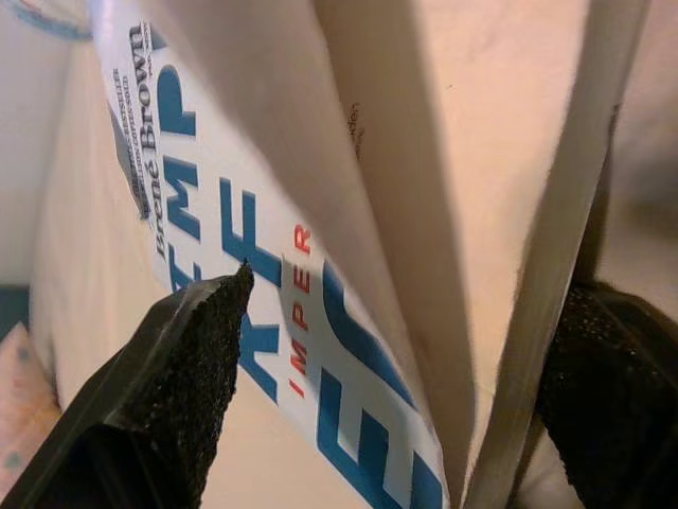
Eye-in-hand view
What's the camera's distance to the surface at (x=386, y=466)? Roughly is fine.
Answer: The camera sees the surface at (x=386, y=466) at a depth of 98 mm.
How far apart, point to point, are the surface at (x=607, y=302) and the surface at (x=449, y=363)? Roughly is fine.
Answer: The segment joining the surface at (x=607, y=302) and the surface at (x=449, y=363) has a length of 30 mm.
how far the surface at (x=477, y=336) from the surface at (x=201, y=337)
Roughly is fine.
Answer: The segment joining the surface at (x=477, y=336) and the surface at (x=201, y=337) has a length of 50 mm.
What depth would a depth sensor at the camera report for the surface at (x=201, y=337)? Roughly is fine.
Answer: From the look of it, the surface at (x=201, y=337) is 75 mm from the camera.
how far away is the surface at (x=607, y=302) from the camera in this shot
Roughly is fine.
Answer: The distance from the camera to the surface at (x=607, y=302) is 73 mm.
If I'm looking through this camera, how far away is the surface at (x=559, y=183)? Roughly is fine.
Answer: The surface at (x=559, y=183) sits 73 mm from the camera.
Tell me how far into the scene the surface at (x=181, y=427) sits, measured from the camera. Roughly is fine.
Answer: The depth of the surface at (x=181, y=427) is 68 mm.
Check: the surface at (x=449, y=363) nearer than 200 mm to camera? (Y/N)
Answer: Y
